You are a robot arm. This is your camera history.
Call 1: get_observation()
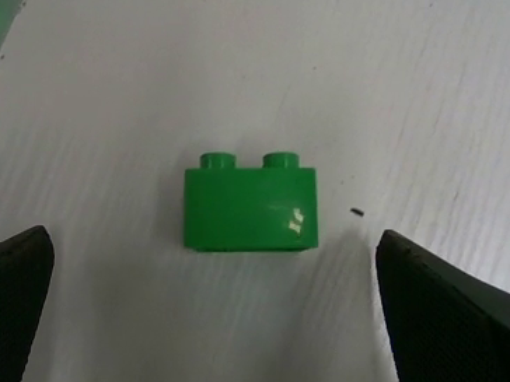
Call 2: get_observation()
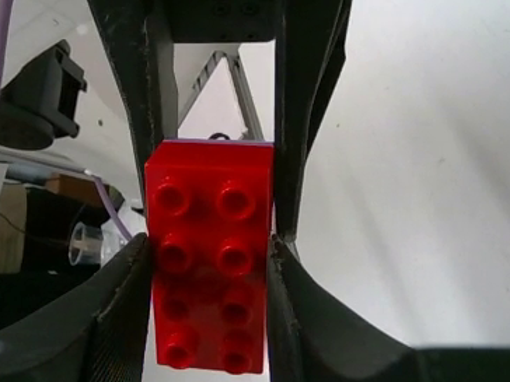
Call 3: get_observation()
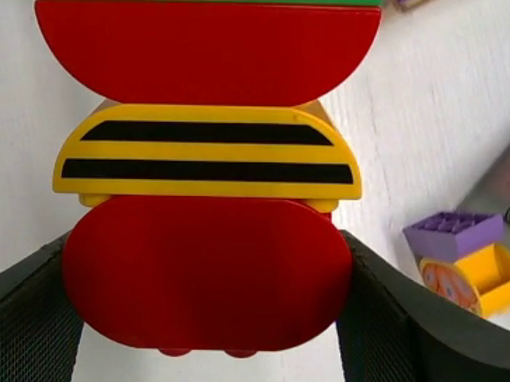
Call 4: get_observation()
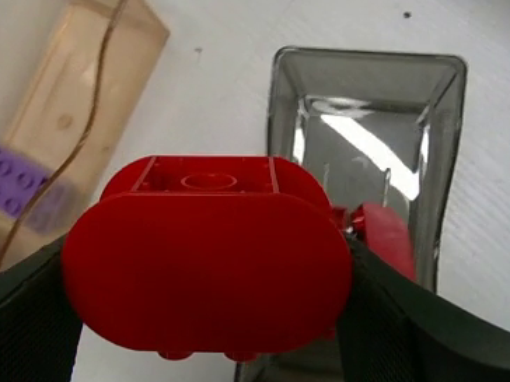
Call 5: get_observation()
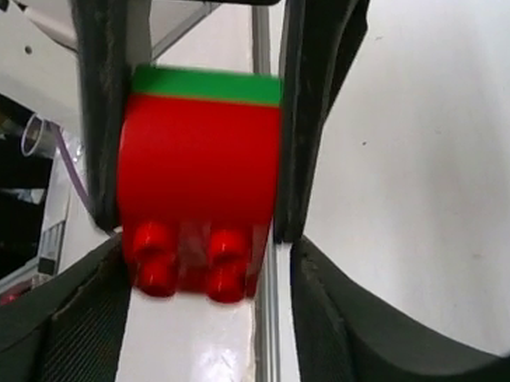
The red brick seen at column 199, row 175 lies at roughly 10.9 cm from the camera.
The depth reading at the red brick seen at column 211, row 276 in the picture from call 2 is 14.5 cm.
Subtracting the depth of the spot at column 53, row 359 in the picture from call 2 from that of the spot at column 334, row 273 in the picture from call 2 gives 49.8 cm.
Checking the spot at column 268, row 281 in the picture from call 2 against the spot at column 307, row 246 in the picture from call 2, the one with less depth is the spot at column 268, row 281 in the picture from call 2.
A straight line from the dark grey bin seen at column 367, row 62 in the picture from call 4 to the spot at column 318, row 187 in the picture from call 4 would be 11.7 cm long.
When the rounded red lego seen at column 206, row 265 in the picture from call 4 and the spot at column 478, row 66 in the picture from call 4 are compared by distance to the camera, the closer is the rounded red lego seen at column 206, row 265 in the picture from call 4.
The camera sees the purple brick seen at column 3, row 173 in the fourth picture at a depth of 30.4 cm.
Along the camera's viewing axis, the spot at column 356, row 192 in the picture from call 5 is 51.6 cm out.
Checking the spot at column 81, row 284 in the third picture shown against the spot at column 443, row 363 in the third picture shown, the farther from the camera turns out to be the spot at column 81, row 284 in the third picture shown.
